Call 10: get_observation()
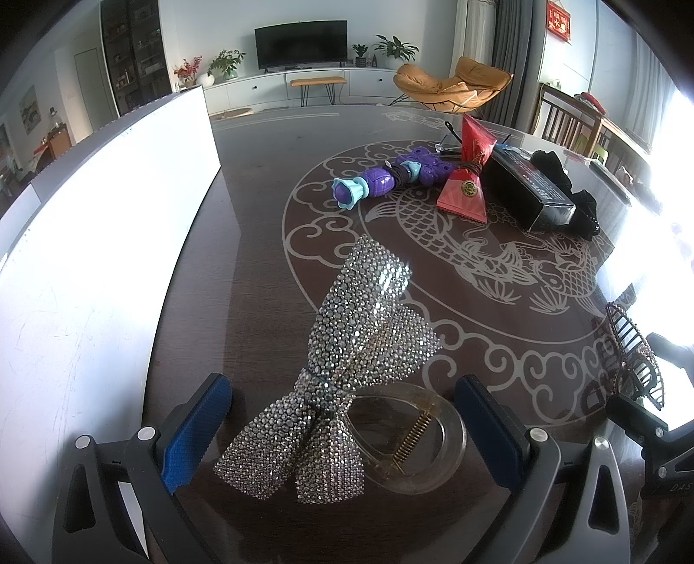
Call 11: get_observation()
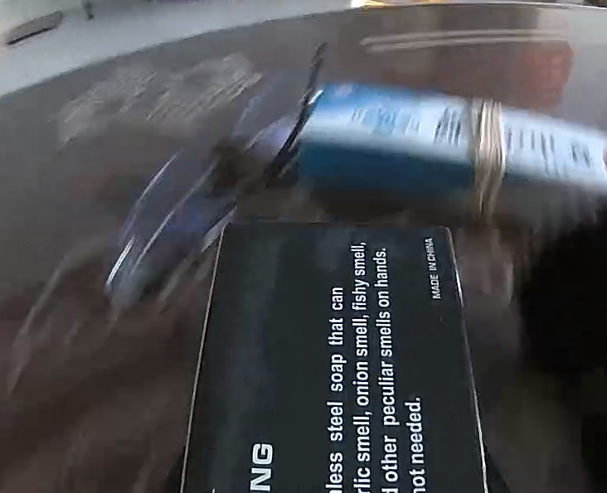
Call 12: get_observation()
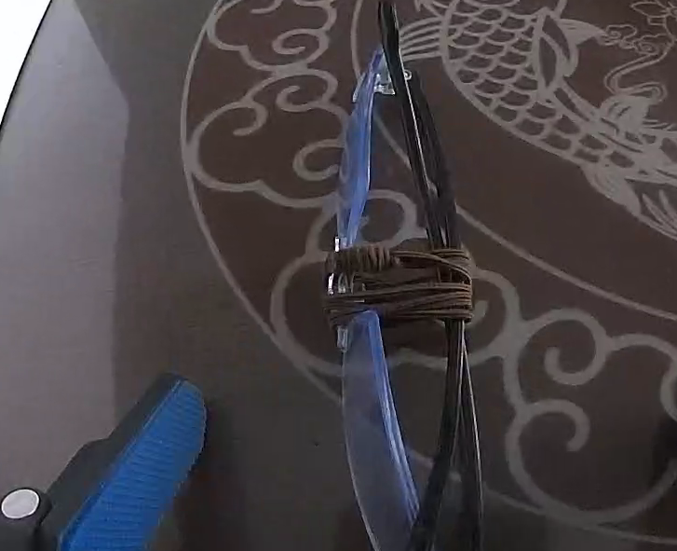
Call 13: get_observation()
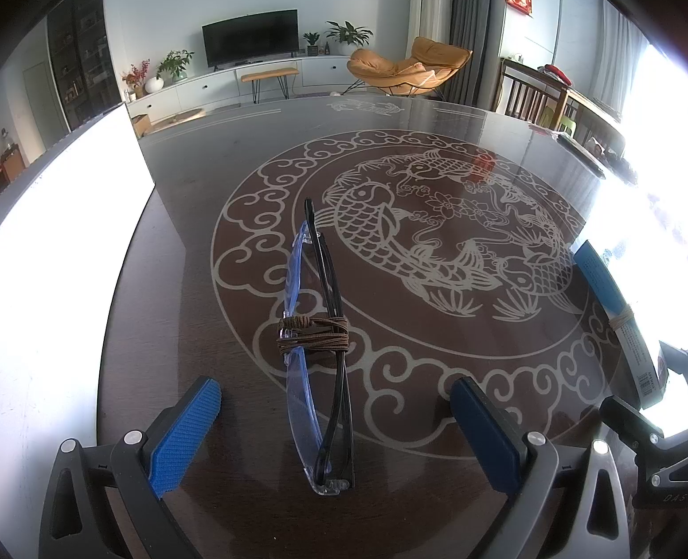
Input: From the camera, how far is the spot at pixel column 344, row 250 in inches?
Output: about 6.1 inches
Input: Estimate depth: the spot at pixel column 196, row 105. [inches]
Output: about 73.5 inches
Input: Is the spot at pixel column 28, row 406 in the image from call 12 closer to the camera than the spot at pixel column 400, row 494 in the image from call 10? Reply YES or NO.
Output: NO
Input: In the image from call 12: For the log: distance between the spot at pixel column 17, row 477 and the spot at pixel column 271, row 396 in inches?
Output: about 2.7 inches
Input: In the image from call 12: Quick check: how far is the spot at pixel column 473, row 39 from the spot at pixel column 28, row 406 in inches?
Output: about 6.3 inches
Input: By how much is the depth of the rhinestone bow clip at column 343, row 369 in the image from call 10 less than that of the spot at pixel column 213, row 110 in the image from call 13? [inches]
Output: 72.9 inches
